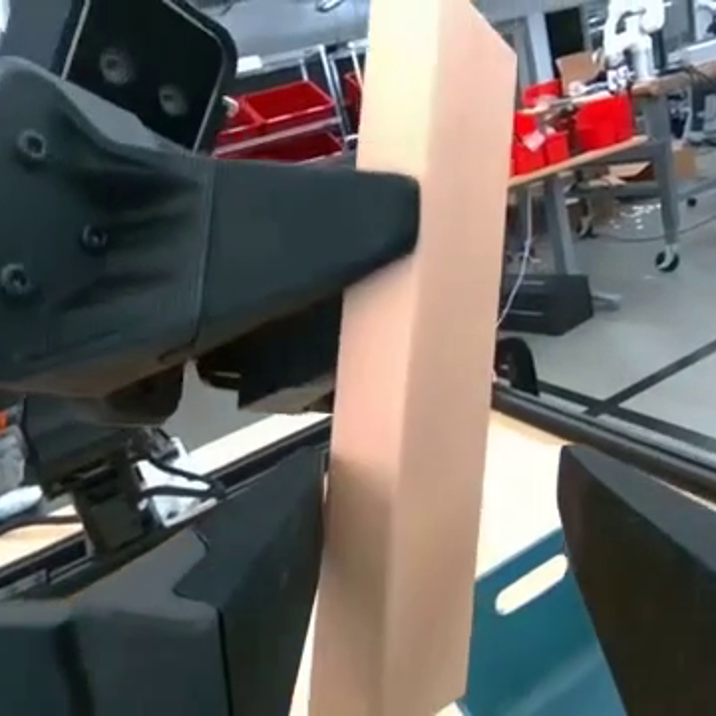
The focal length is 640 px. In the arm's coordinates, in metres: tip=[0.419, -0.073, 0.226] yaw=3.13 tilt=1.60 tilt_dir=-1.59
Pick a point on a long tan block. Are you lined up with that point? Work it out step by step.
Long tan block: pixel (416, 355)
Going straight down, the gripper lands at: (438, 469)
Error right in the picture ≈ 0.002 m
Error up in the picture ≈ -0.001 m
Picture right, in the arm's axes = (cos(yaw), sin(yaw)) = (cos(3.13), sin(3.13)) = (-1.000, 0.012)
Picture up, in the arm's axes = (-sin(yaw), cos(yaw)) = (-0.012, -1.000)
Move = error right × picture right + error up × picture up = 0.002 × (-1.000, 0.012) + (-0.001) × (-0.012, -1.000) = (-0.002, 0.001) m
Target = tip + move = (0.419, -0.073) + (-0.002, 0.001) = (0.417, -0.072) m
Length of the move = √((-0.002)² + 0.001²) = 0.002 m
Lined up (within 0.02 m)? 0.002 < 0.02, so yes
